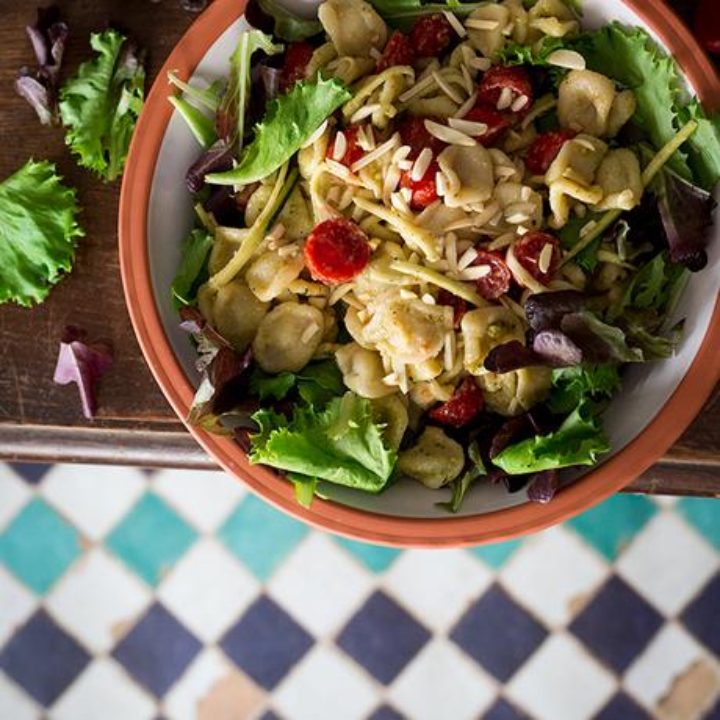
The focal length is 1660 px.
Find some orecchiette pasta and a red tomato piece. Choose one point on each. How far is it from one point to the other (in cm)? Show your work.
Orecchiette pasta: pixel (288, 337), depth ~ 53.2 cm
Red tomato piece: pixel (337, 251), depth ~ 51.9 cm
Gap in the image plane ~ 3.1 cm
Depth gap = 53.2 - 51.9 = 1.3 cm
Distance = sqrt(gap in the image plane**2 + depth gap**2) = sqrt(3.1**2 + 1.3**2) = 3.4 cm
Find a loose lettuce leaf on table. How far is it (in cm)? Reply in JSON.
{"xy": [104, 104], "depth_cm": 58.8}
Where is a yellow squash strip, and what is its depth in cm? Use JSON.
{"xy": [645, 180], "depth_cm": 52.8}
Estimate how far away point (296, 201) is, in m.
0.543
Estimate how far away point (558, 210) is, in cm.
52.0
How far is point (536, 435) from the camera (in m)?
0.519
